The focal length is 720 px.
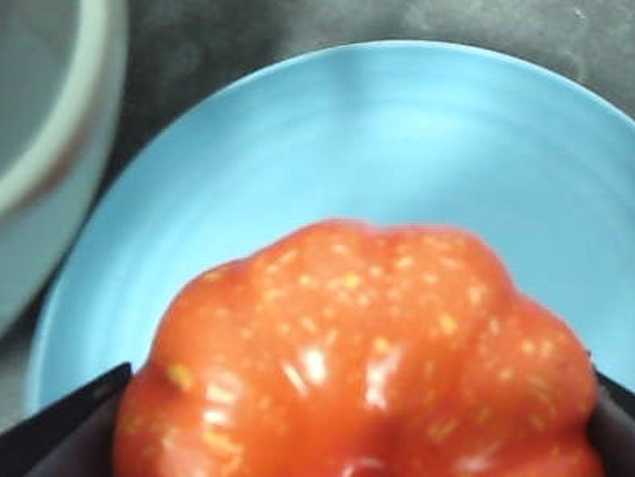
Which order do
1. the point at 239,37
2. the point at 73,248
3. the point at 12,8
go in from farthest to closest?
1. the point at 239,37
2. the point at 73,248
3. the point at 12,8

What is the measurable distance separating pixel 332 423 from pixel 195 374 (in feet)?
0.063

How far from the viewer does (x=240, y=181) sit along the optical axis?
22.6 cm

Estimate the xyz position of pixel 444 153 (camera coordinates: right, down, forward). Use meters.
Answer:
(0.040, -0.027, 0.228)

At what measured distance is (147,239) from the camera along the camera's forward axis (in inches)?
8.67

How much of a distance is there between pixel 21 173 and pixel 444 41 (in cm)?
16.3

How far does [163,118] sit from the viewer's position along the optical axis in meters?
0.238

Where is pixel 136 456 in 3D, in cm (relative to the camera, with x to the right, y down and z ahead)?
(-2.4, 2.9, 9.8)

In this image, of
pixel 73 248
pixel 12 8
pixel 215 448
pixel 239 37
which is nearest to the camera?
pixel 215 448

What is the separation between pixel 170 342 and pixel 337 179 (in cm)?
13.5

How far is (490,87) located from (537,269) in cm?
5.8

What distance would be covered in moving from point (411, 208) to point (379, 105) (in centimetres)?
3.4

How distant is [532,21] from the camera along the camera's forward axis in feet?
0.779

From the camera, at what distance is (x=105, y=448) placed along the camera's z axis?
11.2 cm

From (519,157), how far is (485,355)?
138 millimetres

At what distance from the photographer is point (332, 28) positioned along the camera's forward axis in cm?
24.0

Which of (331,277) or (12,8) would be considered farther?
(12,8)

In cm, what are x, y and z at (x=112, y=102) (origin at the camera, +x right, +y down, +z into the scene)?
(-3.3, -2.2, 12.0)

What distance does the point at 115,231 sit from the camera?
0.699ft

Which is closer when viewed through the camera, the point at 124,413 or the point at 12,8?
the point at 124,413

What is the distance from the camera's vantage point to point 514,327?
0.102 m

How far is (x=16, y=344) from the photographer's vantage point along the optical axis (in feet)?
0.761

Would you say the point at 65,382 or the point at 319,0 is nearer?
the point at 65,382
